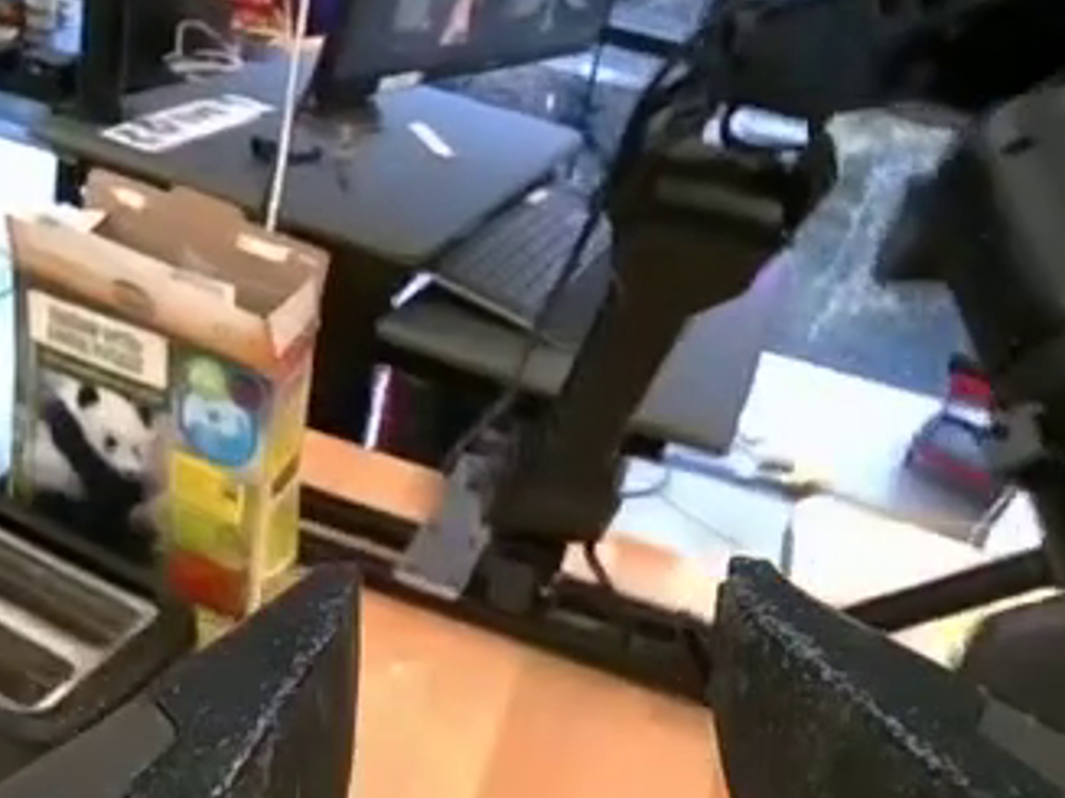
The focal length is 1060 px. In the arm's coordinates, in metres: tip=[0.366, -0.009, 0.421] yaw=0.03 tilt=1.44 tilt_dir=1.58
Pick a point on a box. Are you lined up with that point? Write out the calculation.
Box: at (167, 291)
Where the gripper would land if it went straight down: below the image
Offset right in the image ≈ -0.108 m
Offset up in the image ≈ 0.369 m
Image right, in the arm's axes = (cos(yaw), sin(yaw)) = (cos(0.03), sin(0.03)) = (1.000, 0.030)
Image up, in the arm's axes = (-sin(yaw), cos(yaw)) = (-0.030, 1.000)
Move = offset right × image right + offset up × image up = -0.108 × (1.000, 0.030) + 0.369 × (-0.030, 1.000) = (-0.119, 0.366) m
Target = tip + move = (0.366, -0.009) + (-0.119, 0.366) = (0.247, 0.357) m
Distance to move = √((-0.119)² + 0.366²) = 0.385 m
Lined up (within 0.02 m)? 0.385 ≥ 0.02, so no
